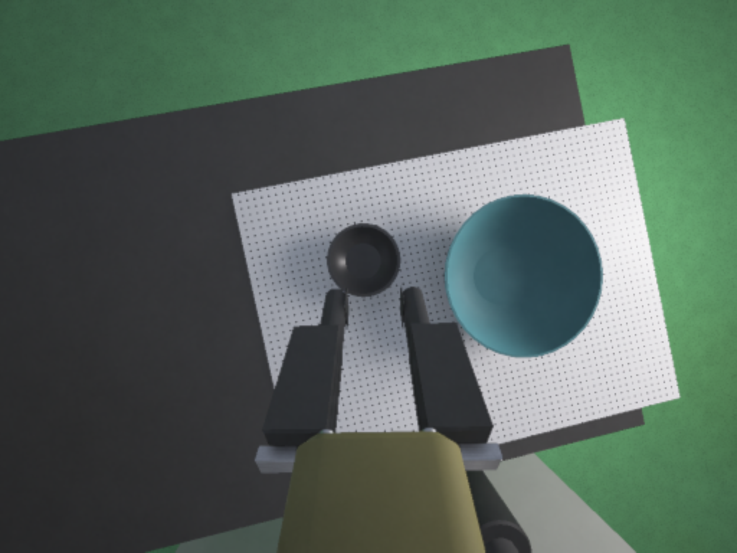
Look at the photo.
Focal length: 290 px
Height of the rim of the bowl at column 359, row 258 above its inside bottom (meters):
0.025
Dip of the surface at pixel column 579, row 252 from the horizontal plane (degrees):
63
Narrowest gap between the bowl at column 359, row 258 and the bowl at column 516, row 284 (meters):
0.053
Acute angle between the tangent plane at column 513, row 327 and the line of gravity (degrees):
50
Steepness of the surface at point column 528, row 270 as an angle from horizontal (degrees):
5
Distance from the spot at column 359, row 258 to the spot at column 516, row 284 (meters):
0.214
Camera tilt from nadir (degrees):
3
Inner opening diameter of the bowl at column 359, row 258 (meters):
0.082
